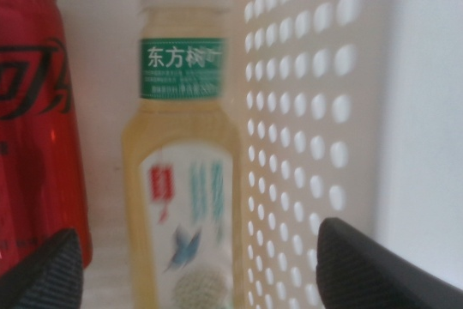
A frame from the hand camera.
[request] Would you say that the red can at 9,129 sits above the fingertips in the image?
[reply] Yes.
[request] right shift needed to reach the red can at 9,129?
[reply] no
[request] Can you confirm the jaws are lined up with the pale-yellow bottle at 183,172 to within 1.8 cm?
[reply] yes
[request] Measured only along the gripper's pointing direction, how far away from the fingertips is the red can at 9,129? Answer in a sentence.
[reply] Moving straight along its axis, the tool tip reaches the level of the red can at 9,129 after 0.061 m.
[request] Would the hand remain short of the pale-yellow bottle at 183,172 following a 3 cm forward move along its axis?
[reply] yes
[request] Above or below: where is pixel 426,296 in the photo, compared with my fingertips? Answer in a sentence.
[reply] Pixel 426,296 appears below the fingertips in the photo.
